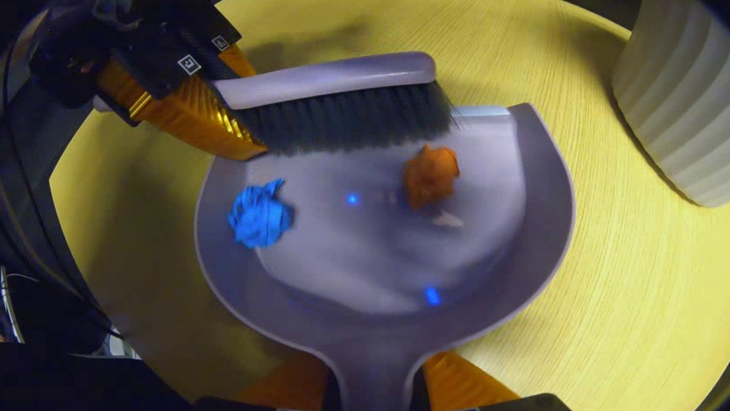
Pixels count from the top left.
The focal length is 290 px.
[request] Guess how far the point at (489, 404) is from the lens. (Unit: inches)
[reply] I'd estimate 2.6 inches.
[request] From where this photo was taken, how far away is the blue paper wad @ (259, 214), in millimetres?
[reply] Approximately 161 millimetres.
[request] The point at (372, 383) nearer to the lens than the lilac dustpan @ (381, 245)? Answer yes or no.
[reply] yes
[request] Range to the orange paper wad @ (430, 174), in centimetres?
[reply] It's 15.0 centimetres away.
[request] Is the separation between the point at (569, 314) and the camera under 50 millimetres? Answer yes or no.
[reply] no
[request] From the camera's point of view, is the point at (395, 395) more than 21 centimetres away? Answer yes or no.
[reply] no
